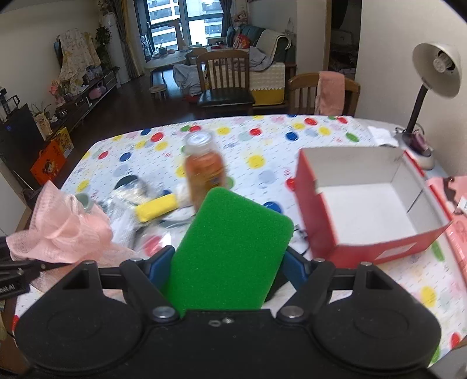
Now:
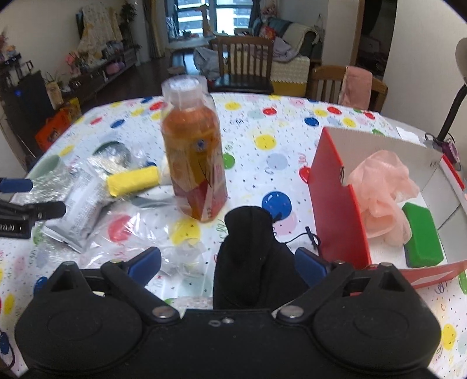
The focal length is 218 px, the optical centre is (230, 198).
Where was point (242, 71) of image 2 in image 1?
[223, 85]
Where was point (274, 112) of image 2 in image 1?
[260, 132]
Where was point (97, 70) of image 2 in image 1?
[81, 97]
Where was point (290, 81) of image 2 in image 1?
[269, 88]
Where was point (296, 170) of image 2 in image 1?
[283, 183]
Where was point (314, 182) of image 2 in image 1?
[298, 191]
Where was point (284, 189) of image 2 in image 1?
[276, 198]
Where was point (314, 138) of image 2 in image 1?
[295, 152]
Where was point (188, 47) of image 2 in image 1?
[166, 64]
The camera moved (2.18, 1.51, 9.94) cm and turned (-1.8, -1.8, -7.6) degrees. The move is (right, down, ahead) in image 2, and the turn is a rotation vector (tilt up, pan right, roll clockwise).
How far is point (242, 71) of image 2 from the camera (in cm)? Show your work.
Match in image 1: (223, 85)
Lens distortion: too large to triangulate
Estimated depth ≈ 156.6 cm
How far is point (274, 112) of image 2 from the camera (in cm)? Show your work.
Match in image 1: (260, 132)
Lens distortion: too large to triangulate
Estimated depth ≈ 49.0 cm
